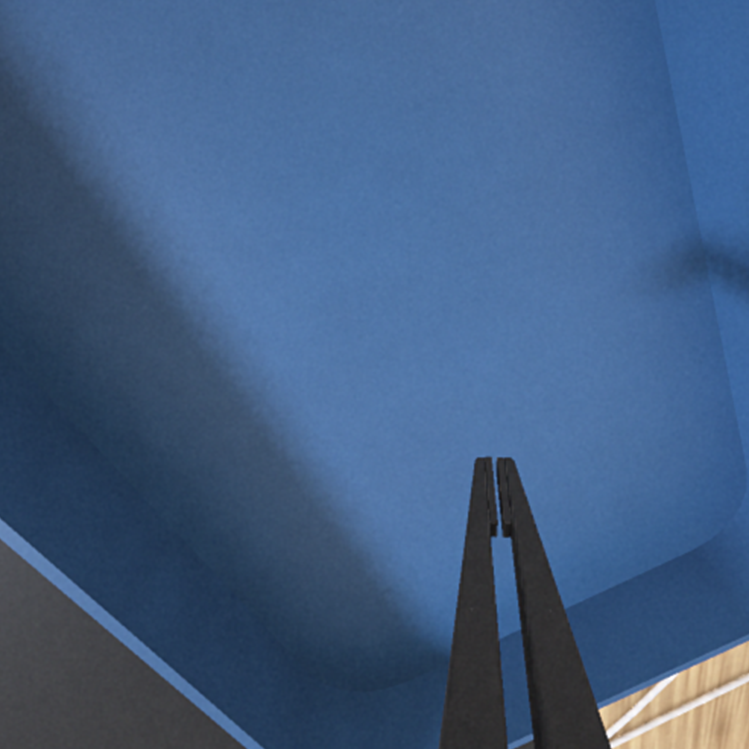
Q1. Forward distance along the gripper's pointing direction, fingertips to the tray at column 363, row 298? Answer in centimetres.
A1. The tray at column 363, row 298 is 4.5 cm ahead.

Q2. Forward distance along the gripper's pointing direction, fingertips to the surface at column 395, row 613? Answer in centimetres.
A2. The surface at column 395, row 613 is 3.7 cm ahead.

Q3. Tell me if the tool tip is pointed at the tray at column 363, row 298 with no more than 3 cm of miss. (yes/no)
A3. no

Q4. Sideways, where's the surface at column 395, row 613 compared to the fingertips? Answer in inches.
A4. My estimate is 1.3 in left.

